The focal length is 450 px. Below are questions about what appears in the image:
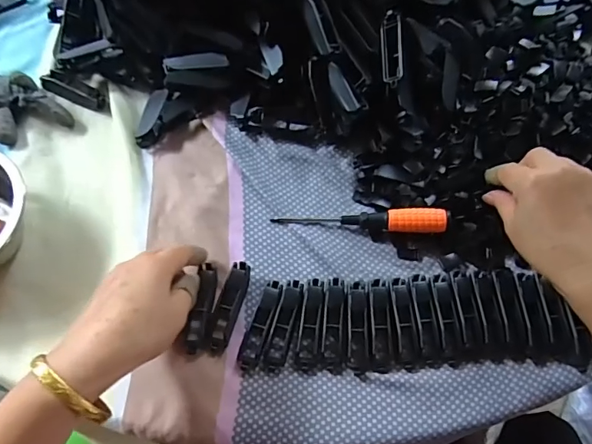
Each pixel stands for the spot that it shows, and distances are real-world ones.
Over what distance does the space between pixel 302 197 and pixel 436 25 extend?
210mm

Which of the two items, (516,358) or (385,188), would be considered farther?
(385,188)

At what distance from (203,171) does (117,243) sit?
4.08 inches

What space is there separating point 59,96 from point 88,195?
0.132 m

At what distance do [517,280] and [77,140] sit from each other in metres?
0.441

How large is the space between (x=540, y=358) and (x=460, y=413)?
83mm

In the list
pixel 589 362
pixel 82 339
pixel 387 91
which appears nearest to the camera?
pixel 82 339

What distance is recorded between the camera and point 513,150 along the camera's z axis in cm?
40.2

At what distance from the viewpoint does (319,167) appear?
1.490ft

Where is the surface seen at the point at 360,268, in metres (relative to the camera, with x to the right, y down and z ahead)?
(0.059, 0.043, 0.397)

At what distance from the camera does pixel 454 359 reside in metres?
0.350

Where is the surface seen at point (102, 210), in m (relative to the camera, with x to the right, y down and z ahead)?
(-0.176, -0.008, 0.436)

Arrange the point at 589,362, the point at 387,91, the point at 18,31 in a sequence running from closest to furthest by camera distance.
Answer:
1. the point at 589,362
2. the point at 387,91
3. the point at 18,31

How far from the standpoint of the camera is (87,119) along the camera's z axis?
0.493 m

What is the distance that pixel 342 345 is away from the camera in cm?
34.8

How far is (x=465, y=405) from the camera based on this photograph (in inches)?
13.18

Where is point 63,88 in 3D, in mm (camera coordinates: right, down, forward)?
(-235, -132, 501)

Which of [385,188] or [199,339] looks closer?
[199,339]

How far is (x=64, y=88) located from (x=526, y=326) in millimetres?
500

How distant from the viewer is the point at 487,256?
39.7 cm

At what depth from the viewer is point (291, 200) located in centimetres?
43.5

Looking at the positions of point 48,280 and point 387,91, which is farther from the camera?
point 387,91

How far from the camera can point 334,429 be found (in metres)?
0.329
